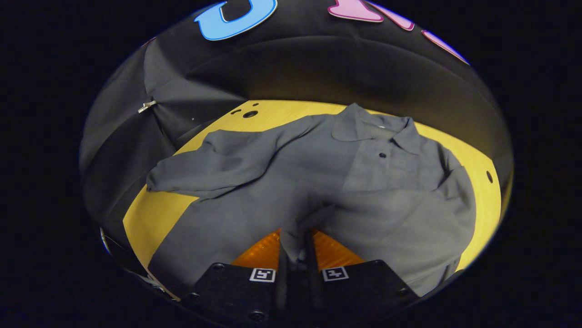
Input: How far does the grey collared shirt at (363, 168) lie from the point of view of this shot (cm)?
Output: Depth: 22.0cm.
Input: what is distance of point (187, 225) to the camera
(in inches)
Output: Depth: 7.1in.
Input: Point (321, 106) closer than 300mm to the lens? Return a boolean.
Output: False
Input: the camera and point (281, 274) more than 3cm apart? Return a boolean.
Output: True
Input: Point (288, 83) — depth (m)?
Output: Its depth is about 0.373m.
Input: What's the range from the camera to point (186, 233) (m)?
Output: The depth is 0.168m.
